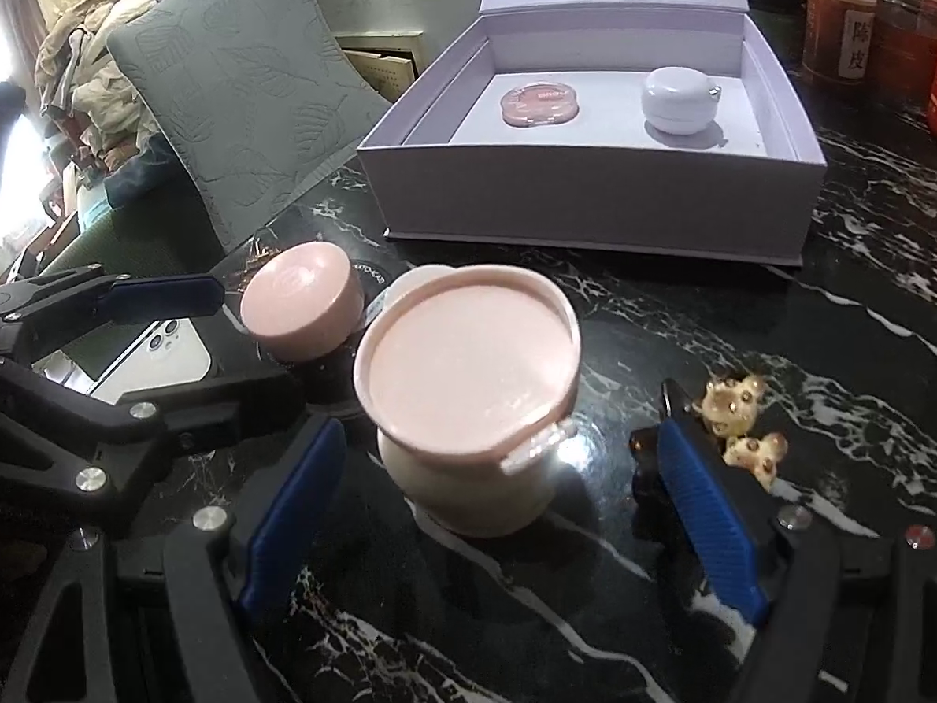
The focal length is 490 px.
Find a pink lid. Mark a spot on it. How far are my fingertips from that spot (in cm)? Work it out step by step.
Where the fingertips would meet: pixel (504, 420), depth ≈ 12.9 cm
Pink lid: pixel (466, 373), depth ≈ 11.9 cm
Forward = object depth - fingertip depth = 11.9 - 12.9 = -1.0 cm
Right of the fingertips ≈ -1.0 cm
Down from the fingertips ≈ -1.5 cm
Total distance = sqrt(forward^2 + right^2 + down^2) = sqrt((-1.0)^2 + (-1.0)^2 + (-1.5)^2) = 2.1 cm
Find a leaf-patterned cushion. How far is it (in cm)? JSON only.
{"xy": [238, 74], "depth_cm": 72.1}
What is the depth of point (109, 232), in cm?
72.7
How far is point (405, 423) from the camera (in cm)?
11.1
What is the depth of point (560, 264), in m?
0.238
